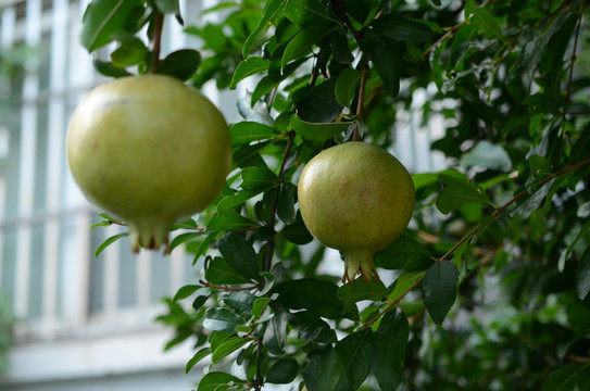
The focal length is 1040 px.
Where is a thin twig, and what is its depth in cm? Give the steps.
Location: (276, 202)
Edges: (265, 270), (291, 130)
Span in the image = √((291 − 265)² + (270 − 130)²) = 142 px
True span ≈ 9.9 cm
Distance from the camera = focal length × true span / span in the image = 1040 × 9.9 / 142 = 72.5 cm
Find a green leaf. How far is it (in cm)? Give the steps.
Location: (311, 297)
Edges: (275, 287), (343, 305)
Span in the image = √((343 − 275)² + (305 − 287)²) = 70 px
True span ≈ 4.9 cm
Distance from the camera = focal length × true span / span in the image = 1040 × 4.9 / 70 = 72.8 cm
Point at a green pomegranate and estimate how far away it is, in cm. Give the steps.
Location: (149, 153)
Edges: (101, 86), (190, 214)
Span in the image = √((190 − 101)² + (214 − 86)²) = 156 px
True span ≈ 7.7 cm
Distance from the camera = focal length × true span / span in the image = 1040 × 7.7 / 156 = 51.3 cm
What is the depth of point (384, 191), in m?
0.590
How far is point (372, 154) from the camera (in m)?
0.600
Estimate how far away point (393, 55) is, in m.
0.691
